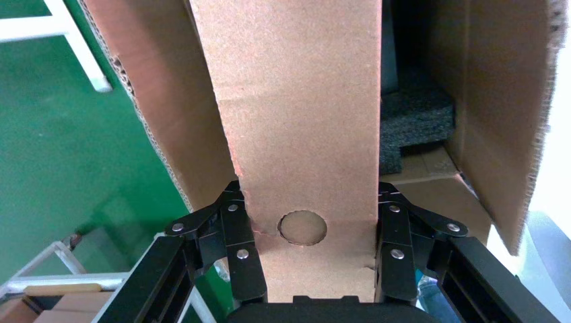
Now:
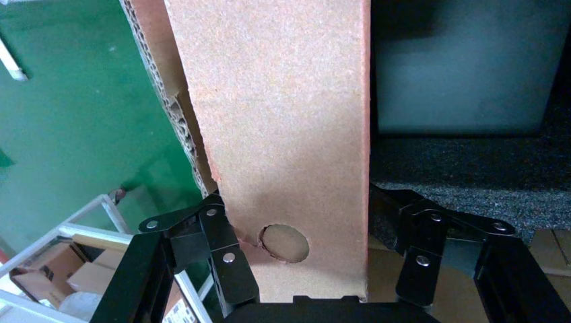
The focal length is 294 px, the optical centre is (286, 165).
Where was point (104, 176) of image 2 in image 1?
[55, 224]
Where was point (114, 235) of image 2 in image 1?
[74, 278]
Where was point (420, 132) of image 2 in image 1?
hidden
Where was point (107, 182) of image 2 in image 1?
[59, 228]
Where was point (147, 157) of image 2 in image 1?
[101, 194]
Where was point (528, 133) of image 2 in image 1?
[389, 90]
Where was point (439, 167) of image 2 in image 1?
hidden
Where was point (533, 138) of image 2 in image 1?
[393, 93]
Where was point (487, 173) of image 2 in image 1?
hidden
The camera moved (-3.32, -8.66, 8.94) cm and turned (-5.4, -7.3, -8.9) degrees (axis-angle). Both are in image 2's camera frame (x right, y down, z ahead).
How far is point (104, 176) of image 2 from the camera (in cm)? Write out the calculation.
Same point in image 1: (55, 224)
Lens distortion: small
Without the rotation = (55, 224) rotated by (5.4, 7.3, 8.9) degrees = (108, 162)
Shift in y = 162 - 176 = -14 px
Pixels from centre = 162 - 165 = -3 px
Depth = (focal length * move down - pixels from centre * move ahead) / shift = (294 * (-8.66) - (-3) * 8.94) / (-14) = (-2546.04 - (-26.82)) / (-14) = -2519.22 / (-14) = 179.9 cm
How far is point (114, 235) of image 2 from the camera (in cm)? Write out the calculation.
Same point in image 1: (74, 278)
Lens distortion: small
Without the rotation = (74, 278) rotated by (5.4, 7.3, 8.9) degrees = (120, 212)
Shift in y = 212 - 235 = -23 px
Pixels from centre = 212 - 165 = 47 px
Depth = (focal length * move down - pixels from centre * move ahead) / shift = (294 * (-8.66) - 47 * 8.94) / (-23) = (-2546.04 - 420.18) / (-23) = -2966.22 / (-23) = 129.0 cm
